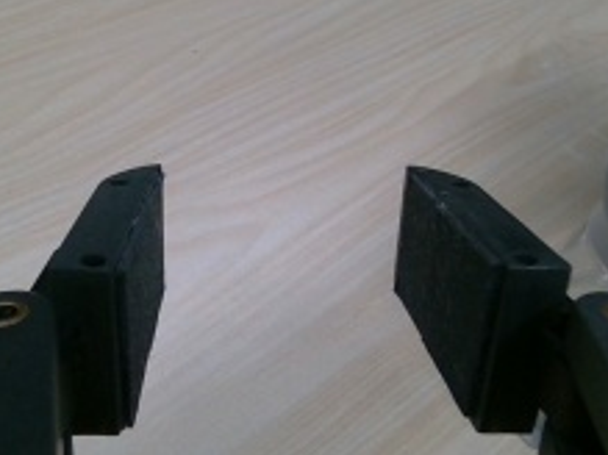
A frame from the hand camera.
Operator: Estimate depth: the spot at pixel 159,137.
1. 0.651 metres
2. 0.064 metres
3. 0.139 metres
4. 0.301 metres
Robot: 4.
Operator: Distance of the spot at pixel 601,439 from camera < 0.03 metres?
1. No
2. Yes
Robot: 1.
